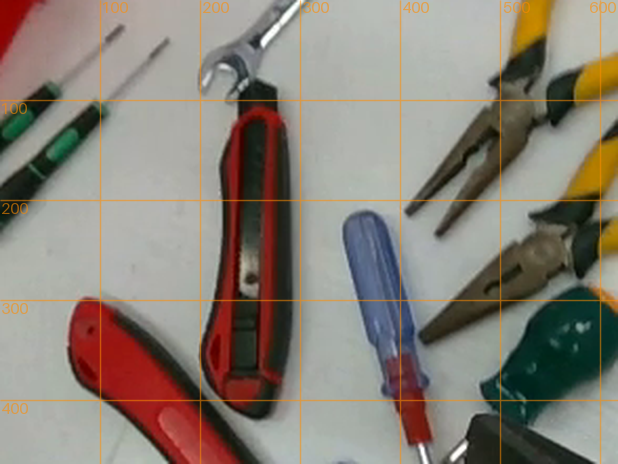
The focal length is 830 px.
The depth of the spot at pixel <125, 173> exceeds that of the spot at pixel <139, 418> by 6.2cm.
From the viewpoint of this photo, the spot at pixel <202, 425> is 35.9cm away.
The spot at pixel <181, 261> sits 40.5cm from the camera.
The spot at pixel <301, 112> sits 40.8cm from the camera.
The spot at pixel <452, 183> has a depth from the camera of 37.5cm.
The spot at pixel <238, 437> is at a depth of 36.6cm.
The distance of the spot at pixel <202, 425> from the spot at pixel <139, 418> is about 3.2cm.
